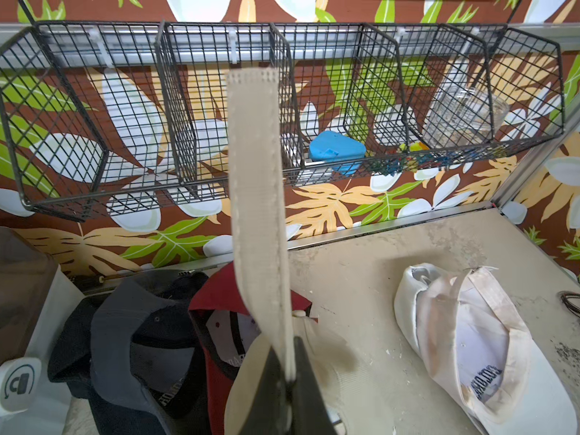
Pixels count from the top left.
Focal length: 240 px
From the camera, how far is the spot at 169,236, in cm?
~48.4 centimeters
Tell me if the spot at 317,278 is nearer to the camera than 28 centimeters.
no
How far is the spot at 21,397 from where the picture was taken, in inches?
~10.3 inches
